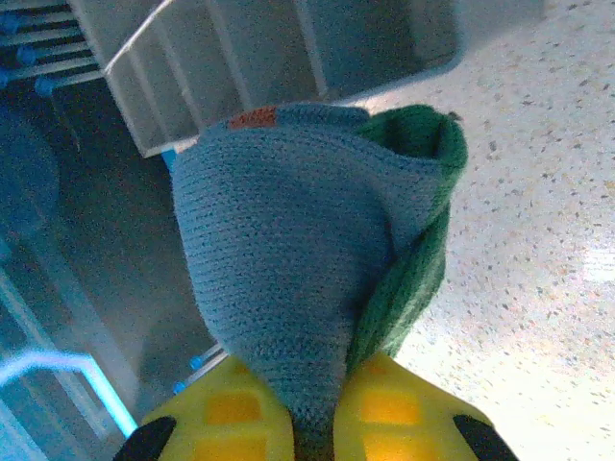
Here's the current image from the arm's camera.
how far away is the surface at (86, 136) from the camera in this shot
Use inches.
19.4 in
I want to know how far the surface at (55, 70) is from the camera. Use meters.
0.472 m
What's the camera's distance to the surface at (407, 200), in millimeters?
76 mm
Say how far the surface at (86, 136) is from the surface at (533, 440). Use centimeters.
58.3 cm
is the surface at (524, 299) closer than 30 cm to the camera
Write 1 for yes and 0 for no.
1
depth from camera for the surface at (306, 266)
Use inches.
2.9 in
